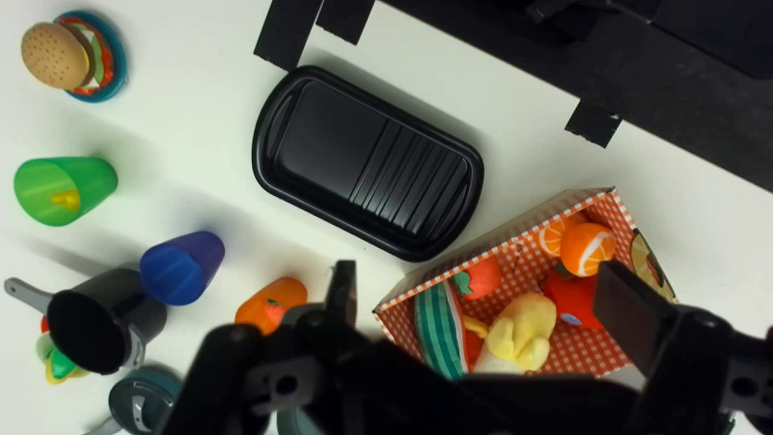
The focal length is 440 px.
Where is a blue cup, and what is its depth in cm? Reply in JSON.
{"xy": [181, 261], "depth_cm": 50.7}
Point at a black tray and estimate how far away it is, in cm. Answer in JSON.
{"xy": [352, 159], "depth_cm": 51.9}
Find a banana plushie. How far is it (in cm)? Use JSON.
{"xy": [516, 345], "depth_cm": 46.5}
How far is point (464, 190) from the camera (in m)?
0.491
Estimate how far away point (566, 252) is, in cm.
44.7
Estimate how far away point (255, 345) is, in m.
0.106
